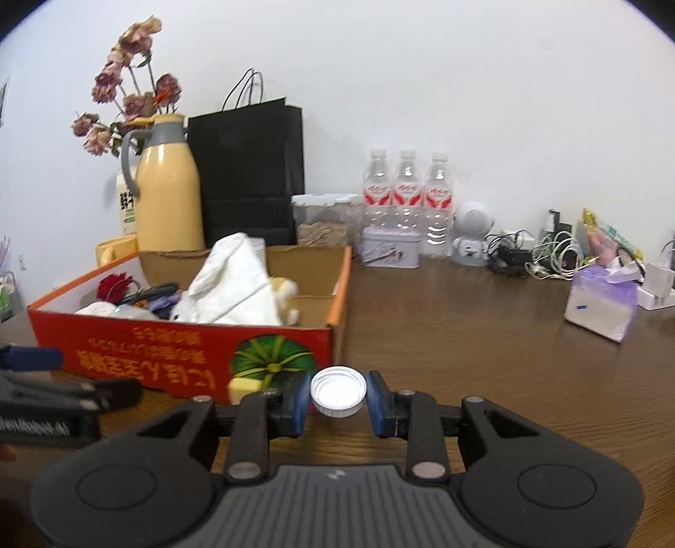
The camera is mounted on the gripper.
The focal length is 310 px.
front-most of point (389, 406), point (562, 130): Point (389, 406).
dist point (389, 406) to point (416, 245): 48.6 centimeters.
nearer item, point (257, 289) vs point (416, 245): Point (257, 289).
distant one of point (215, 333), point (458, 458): Point (215, 333).
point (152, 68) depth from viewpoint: 58.1 centimeters.
